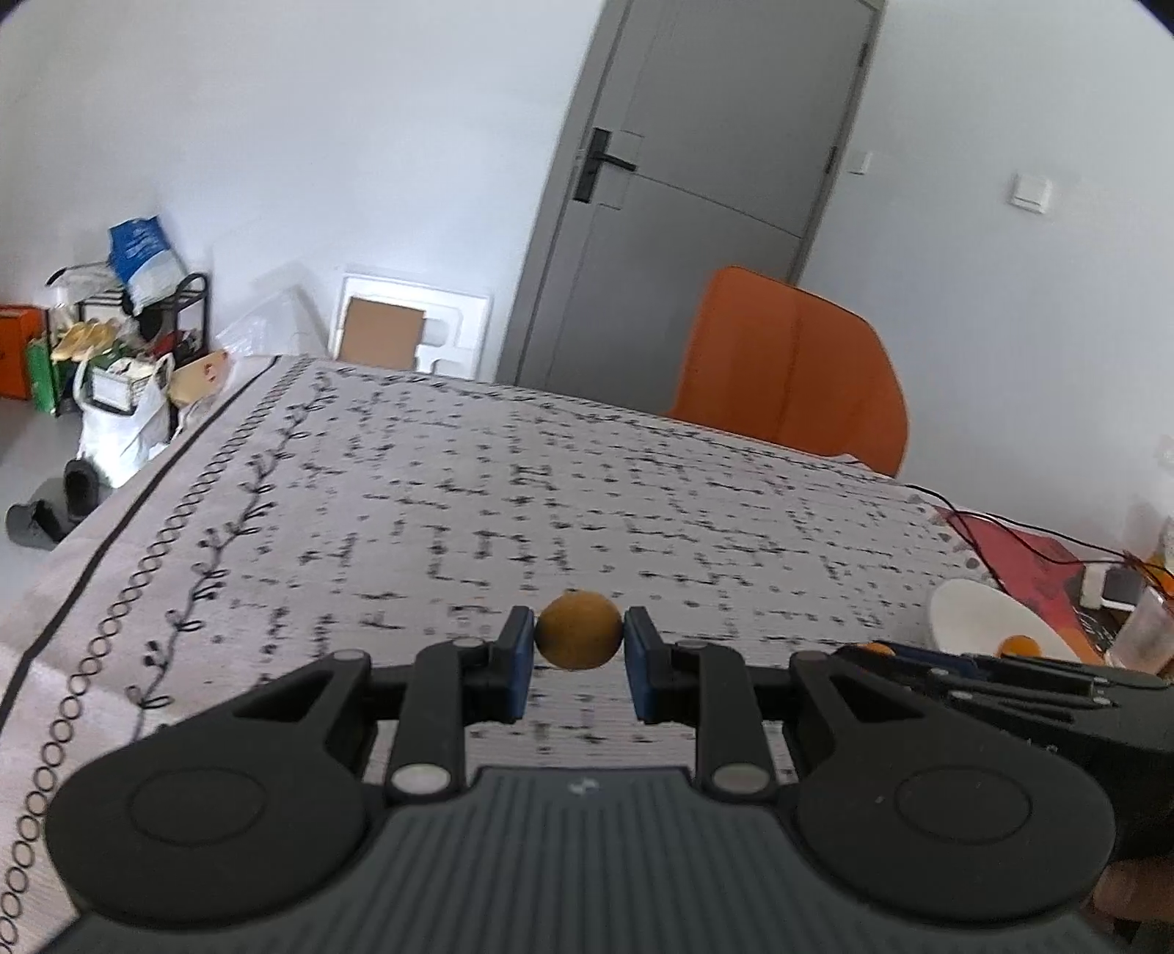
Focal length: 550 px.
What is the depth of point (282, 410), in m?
0.337
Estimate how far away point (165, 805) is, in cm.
4.3
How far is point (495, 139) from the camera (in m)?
1.312
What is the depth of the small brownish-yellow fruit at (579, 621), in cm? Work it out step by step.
Real span ≈ 2.2 cm
Endpoints: (579, 591), (579, 669)
Apparent span = 669 − 591 = 78 px
Depth = focal length × real span / apparent span = 550 × 2.2 / 78 = 15.5 cm
